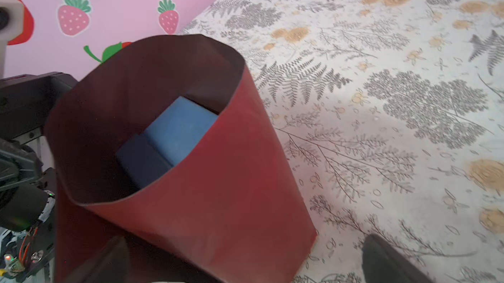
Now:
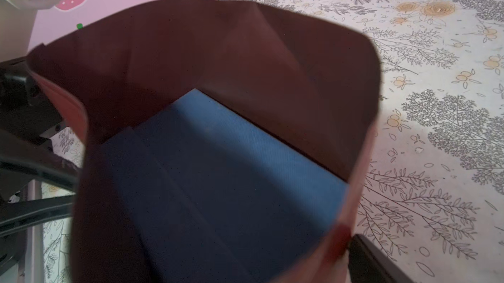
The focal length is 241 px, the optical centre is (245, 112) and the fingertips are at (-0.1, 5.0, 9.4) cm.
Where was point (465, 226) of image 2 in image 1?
[407, 170]
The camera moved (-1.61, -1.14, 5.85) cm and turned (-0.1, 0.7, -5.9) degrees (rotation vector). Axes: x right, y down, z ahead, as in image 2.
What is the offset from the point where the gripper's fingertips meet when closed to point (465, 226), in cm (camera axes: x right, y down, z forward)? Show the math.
Match in image 1: (407, 170)
Lens distortion: small
With the camera's turn undone = (407, 170) rotated by (0.1, -0.7, 5.9) degrees = (396, 185)
Parallax in x = 396 - 465 = -69 px
Pixels from centre = 396 - 245 = 151 px
Depth = (focal length · move right - pixels from centre · move ahead) / parallax = (241 · (-1.61) - 151 · 5.85) / (-69) = (-388.01 - 883.35) / (-69) = -1271.36 / (-69) = 18.4 cm
Right of the camera ≈ 16.8 cm
Down from the camera ≈ 8.2 cm
From the fingertips = (right, down, depth) - fingertips = (16.8, 8.2, 18.4) - (-0.1, 5.0, 9.4) = (16.9, 3.2, 9.0) cm
Would closing now pinch that exact spot? no
